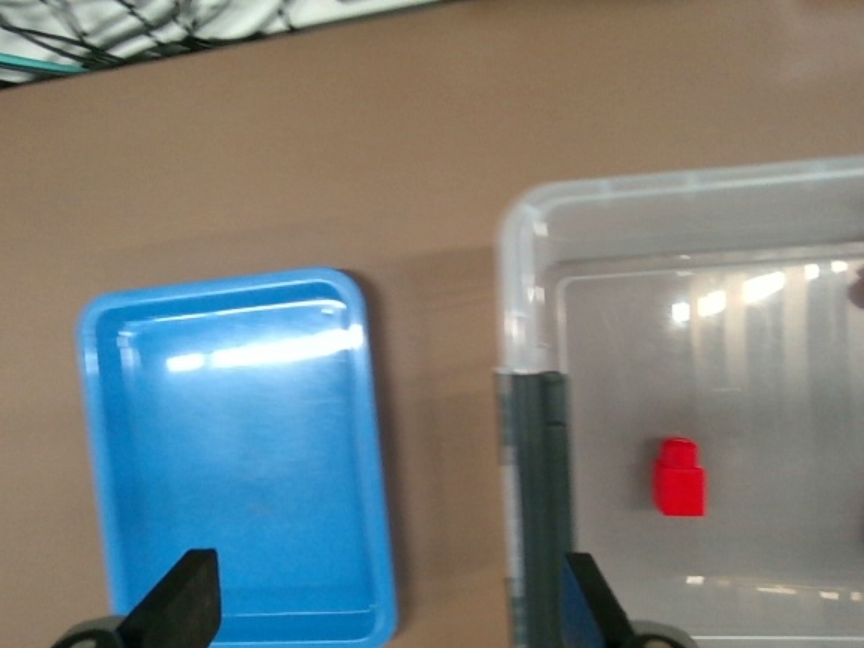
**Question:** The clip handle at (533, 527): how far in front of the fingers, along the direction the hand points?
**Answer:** 16.1 cm

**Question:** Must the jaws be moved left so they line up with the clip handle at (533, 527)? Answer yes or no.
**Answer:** no

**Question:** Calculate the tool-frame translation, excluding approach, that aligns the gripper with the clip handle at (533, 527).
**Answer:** right 7.0 cm; down 4.3 cm

